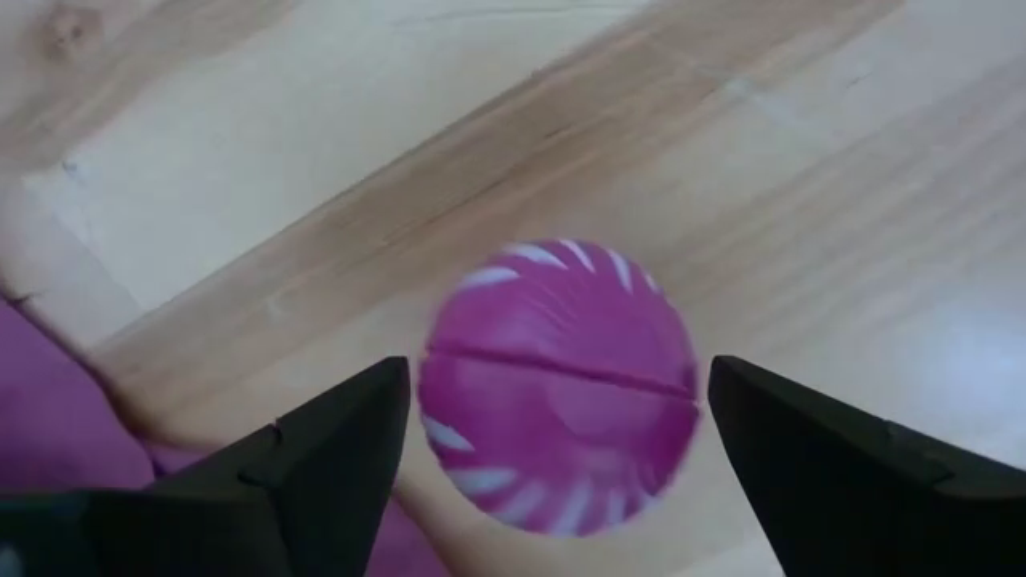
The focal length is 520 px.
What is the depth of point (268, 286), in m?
0.120
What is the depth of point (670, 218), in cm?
11.6
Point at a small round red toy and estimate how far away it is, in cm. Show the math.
Position in the image: (557, 393)
Edge pixels: (514, 526), (606, 249)
Size in the image = √((606 − 514)² + (526 − 249)²) = 292 px
True size ≈ 5.1 cm
Depth = focal length × true size / size in the image = 520 × 5.1 / 292 = 9.1 cm
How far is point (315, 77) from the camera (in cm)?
10.5
